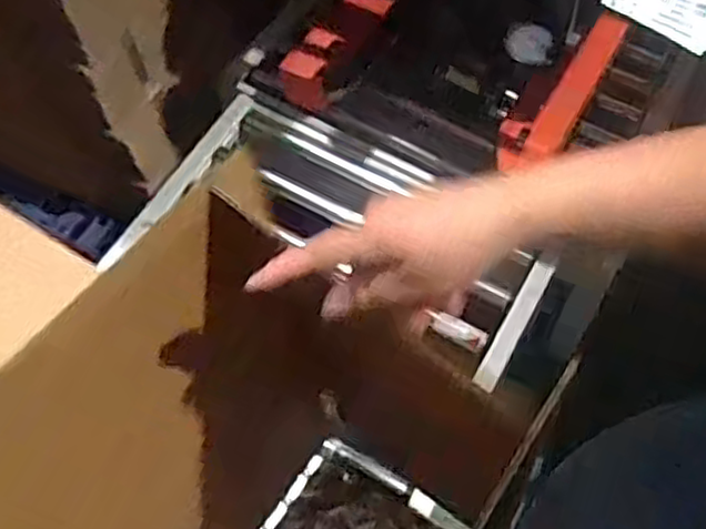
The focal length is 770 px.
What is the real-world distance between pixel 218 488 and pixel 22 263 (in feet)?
1.181

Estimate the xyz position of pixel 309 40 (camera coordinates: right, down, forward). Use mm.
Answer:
(-66, -354, 1204)

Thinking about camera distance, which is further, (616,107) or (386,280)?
(616,107)

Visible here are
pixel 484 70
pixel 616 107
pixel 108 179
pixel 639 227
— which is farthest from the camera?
pixel 108 179

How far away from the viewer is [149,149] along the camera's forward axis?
1395mm

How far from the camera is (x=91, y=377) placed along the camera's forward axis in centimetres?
65.7

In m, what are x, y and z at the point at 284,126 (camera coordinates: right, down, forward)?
(-0.104, -0.224, 1.250)

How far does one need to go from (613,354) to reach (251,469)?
0.486 m

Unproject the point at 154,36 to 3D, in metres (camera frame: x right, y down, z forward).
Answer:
(-0.319, -0.380, 1.302)

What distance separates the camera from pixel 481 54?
129.6 cm

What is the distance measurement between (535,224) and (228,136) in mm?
861

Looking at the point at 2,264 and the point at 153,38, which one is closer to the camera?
the point at 2,264

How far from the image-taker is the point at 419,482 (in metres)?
0.978

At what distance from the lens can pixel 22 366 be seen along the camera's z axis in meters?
0.630

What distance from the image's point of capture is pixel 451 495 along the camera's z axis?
3.173ft

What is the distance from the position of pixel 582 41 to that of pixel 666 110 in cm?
26.7

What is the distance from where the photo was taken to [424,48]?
1313mm

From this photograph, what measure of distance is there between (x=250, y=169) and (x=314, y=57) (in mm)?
685

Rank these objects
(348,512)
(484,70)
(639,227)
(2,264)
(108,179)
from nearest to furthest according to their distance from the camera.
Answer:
(639,227)
(2,264)
(348,512)
(484,70)
(108,179)

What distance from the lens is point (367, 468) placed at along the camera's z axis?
1.033m

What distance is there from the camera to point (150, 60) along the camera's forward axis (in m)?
1.316

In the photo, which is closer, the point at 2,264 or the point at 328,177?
the point at 2,264
